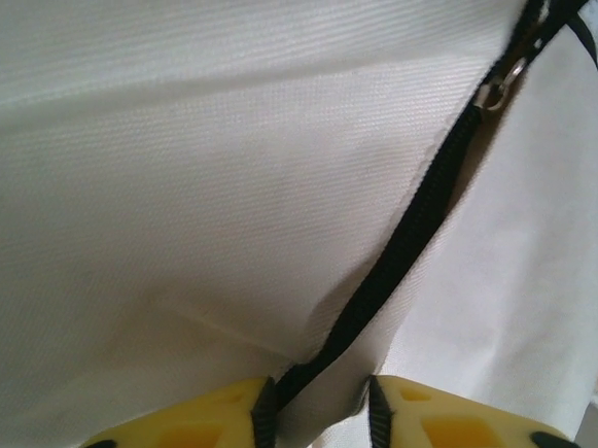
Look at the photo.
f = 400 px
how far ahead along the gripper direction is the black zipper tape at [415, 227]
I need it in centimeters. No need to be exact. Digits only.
4

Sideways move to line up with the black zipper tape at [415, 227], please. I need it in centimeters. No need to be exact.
3 to the right

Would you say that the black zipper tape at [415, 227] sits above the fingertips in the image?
yes

